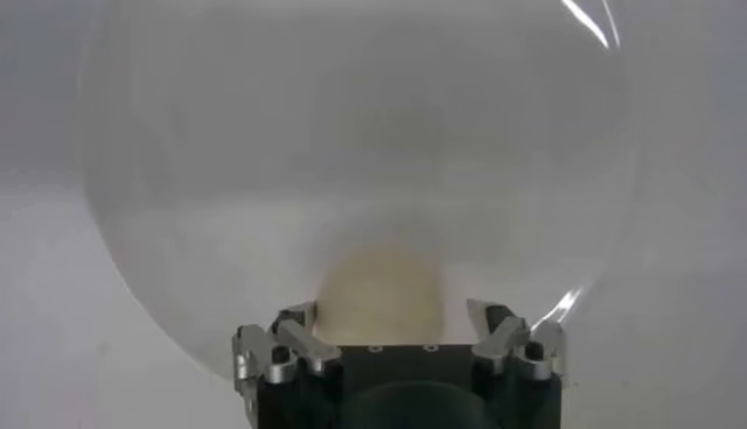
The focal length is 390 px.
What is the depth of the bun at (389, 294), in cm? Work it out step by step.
Actual span ≈ 7.8 cm
Edge pixels: (318, 294), (442, 294)
Span in pixels = 442 − 318 = 124 px
Distance = focal length × actual span / span in pixels = 390 × 7.8 / 124 = 24.5 cm
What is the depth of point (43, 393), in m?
0.22
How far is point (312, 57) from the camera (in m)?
0.21
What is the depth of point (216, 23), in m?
0.20
